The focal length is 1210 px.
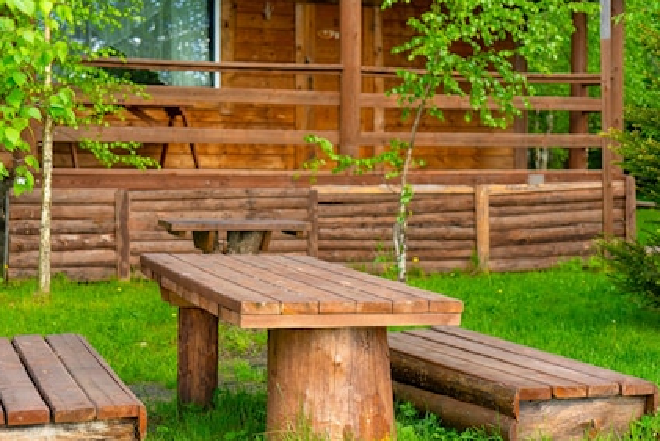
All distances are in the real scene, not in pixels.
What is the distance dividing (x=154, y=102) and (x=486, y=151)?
6323mm

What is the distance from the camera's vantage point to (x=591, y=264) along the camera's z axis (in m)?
14.8

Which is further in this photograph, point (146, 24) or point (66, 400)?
point (146, 24)

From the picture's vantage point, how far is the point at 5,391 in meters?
5.49

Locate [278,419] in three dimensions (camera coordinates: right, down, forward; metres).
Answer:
(-0.24, 0.94, 5.73)

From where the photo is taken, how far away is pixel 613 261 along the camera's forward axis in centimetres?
1071

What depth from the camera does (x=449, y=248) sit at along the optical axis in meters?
14.5

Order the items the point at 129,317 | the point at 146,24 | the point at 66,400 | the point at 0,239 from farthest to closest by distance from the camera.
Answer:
the point at 146,24 → the point at 0,239 → the point at 129,317 → the point at 66,400

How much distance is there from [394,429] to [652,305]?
5.38 m

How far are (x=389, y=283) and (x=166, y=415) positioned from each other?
1.76 meters

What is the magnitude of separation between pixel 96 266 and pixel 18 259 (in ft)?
2.74

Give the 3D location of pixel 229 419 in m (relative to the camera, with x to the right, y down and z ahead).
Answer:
(-0.56, 1.10, 6.71)

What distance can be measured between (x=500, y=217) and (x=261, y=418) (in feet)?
27.7

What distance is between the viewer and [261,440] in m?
6.09

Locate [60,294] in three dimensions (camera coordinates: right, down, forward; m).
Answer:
(-2.64, 0.72, 11.84)

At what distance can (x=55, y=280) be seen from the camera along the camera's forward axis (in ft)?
41.4

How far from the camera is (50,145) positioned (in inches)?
467

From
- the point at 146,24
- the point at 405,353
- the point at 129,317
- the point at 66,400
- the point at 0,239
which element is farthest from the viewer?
the point at 146,24

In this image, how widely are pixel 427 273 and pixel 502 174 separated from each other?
175 cm

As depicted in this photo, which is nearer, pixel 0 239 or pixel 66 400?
pixel 66 400

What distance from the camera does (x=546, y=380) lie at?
18.7 ft

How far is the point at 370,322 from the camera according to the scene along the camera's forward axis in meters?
5.22
